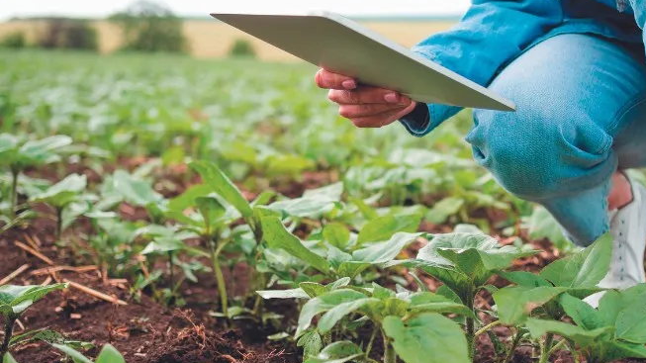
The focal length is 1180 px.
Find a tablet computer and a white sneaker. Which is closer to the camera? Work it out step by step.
Tablet computer: pixel (365, 56), depth ~ 87.0 cm
White sneaker: pixel (628, 242), depth ~ 112.5 cm
Comparison: 87.0 < 112.5
Closer to the camera: tablet computer
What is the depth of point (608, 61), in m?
1.066
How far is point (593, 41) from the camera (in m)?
1.084
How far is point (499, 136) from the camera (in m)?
1.025
